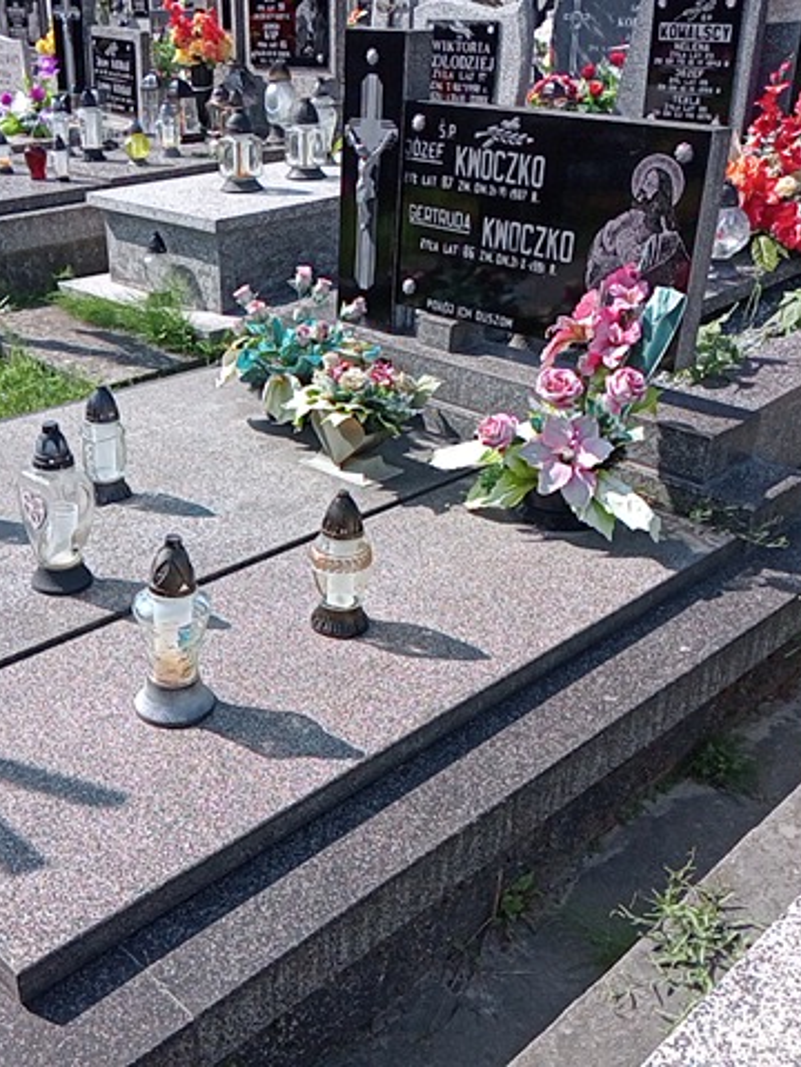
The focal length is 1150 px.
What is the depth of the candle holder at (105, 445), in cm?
269.2
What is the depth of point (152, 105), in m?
5.904
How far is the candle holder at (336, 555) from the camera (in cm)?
215.1
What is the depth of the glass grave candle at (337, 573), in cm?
215.1
